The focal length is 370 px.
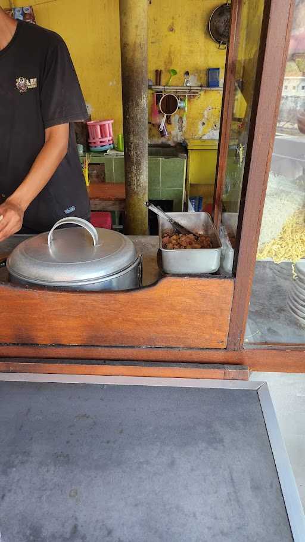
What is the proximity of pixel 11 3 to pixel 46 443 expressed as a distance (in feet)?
18.5

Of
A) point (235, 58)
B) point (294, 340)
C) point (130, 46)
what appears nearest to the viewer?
point (294, 340)

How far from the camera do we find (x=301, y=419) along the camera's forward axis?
53.9 inches

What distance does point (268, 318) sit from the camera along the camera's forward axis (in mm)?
1207

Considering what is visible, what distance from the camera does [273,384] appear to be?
1257 millimetres

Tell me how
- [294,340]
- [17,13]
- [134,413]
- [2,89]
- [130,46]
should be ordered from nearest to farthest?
[134,413]
[294,340]
[2,89]
[130,46]
[17,13]

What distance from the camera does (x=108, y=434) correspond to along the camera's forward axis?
953 millimetres

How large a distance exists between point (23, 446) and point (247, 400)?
0.61 m

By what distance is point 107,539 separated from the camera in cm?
74

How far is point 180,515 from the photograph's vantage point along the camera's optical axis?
0.78 metres

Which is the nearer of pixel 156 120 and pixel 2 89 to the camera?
pixel 2 89

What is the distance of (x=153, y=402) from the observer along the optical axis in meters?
1.05

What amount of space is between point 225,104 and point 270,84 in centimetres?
86

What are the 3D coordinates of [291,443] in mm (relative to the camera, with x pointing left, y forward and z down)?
(-540, 1432, 671)

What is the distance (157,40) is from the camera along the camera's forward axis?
15.9ft

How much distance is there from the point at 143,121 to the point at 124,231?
1218 mm

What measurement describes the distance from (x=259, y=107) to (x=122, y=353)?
789 mm

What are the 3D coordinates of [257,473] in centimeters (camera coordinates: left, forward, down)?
(-25, 86, 47)

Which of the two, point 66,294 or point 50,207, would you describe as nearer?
point 66,294

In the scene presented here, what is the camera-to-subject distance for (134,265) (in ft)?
3.78

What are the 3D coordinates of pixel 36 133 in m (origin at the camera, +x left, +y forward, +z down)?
(0.57, 1.81, -0.67)

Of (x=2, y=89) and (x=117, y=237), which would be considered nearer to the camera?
(x=117, y=237)

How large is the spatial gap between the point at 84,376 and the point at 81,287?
278 mm
